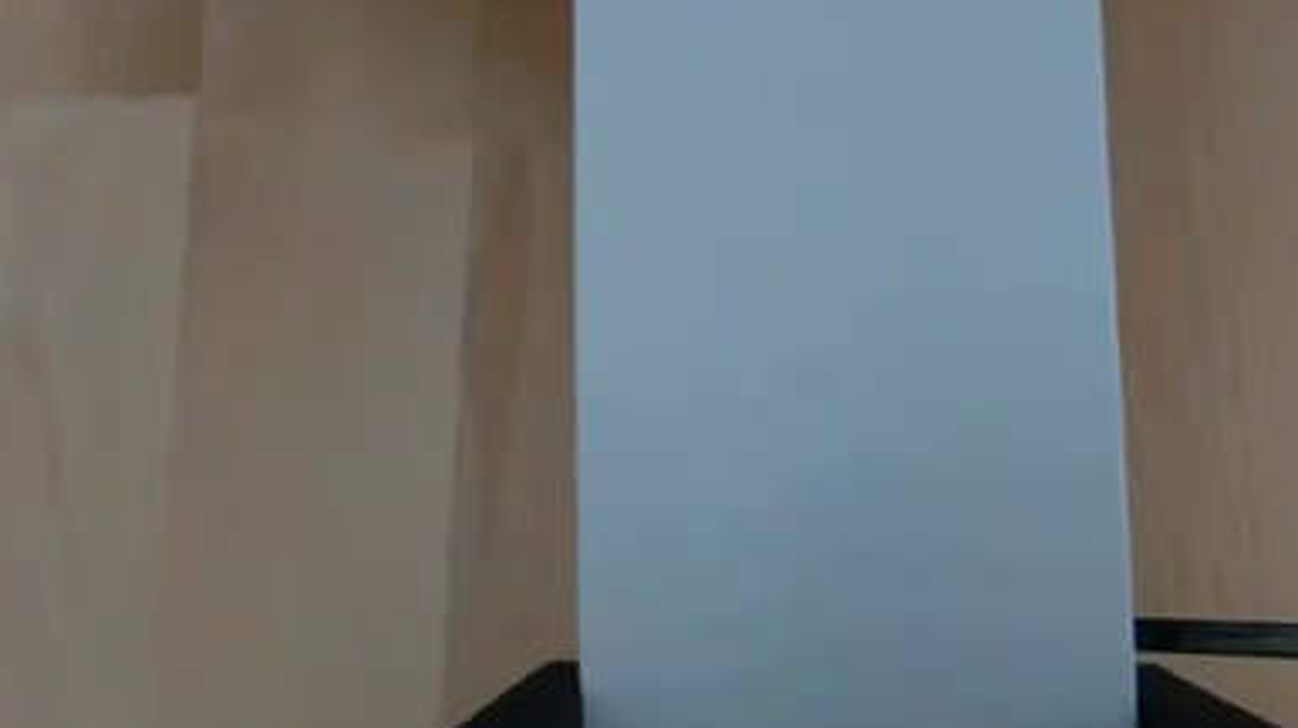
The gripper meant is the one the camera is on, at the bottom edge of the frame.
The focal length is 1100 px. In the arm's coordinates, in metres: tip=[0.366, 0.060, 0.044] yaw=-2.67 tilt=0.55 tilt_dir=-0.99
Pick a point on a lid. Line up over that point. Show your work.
Lid: at (841, 419)
Going straight down, the gripper lands at: (857, 707)
Error right in the image ≈ -0.002 m
Error up in the image ≈ 0.026 m
Image right, in the arm's axes = (cos(yaw), sin(yaw)) = (cos(-2.67), sin(-2.67)) = (-0.891, -0.454)
Image up, in the arm's axes = (-sin(yaw), cos(yaw)) = (0.454, -0.891)
Move = error right * image right + error up * image up = -0.002 * (-0.891, -0.454) + 0.026 * (0.454, -0.891) = (0.014, -0.022) m
New position = tip + move = (0.366, 0.060) + (0.014, -0.022) = (0.380, 0.038) m
Length of the move = sqrt(0.014^2 + (-0.022)^2) = 0.026 m
Lined up already (within 0.02 m)? 0.026 >= 0.02, so no
